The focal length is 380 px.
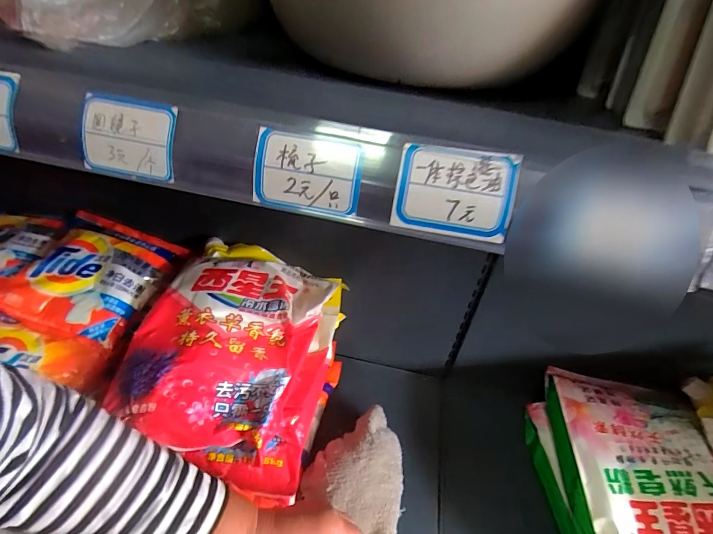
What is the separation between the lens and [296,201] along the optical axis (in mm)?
193

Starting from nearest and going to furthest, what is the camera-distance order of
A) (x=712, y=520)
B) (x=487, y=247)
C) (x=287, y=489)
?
(x=487, y=247) < (x=287, y=489) < (x=712, y=520)

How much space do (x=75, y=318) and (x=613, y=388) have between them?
0.823 metres

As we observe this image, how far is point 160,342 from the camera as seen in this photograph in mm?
489

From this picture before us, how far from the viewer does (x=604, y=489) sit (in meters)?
0.495

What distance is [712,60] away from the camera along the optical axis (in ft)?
0.624

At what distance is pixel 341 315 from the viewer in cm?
70.2

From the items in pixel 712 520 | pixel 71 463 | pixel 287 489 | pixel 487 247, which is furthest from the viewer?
pixel 712 520

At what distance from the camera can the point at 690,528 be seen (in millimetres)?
476

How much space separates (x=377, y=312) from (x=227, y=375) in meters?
0.297

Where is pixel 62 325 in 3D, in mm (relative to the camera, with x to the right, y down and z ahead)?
(-400, 80, 523)

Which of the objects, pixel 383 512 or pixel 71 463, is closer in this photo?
pixel 71 463

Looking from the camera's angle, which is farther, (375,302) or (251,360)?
(375,302)

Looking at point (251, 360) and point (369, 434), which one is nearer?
point (251, 360)

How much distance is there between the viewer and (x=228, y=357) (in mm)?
478

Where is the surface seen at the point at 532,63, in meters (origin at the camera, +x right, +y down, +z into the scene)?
(0.120, -0.139, 0.261)

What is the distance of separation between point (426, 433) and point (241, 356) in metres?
0.338

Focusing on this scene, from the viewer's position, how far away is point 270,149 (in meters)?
0.187

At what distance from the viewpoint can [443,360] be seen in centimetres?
70.9

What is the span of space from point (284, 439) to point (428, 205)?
0.391 metres

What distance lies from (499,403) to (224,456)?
471 millimetres

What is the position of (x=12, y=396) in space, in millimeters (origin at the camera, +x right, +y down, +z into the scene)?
(-217, 81, 241)

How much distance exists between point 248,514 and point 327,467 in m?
0.200
